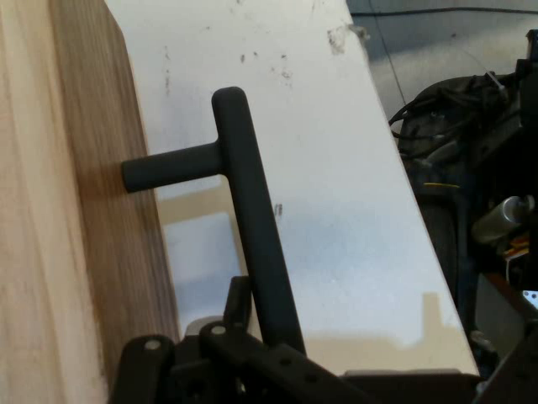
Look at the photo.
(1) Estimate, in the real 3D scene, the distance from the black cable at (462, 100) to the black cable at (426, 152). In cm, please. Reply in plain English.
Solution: Close to 8.1 centimeters.
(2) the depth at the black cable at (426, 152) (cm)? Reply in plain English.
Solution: Somewhere near 68.6 centimeters.
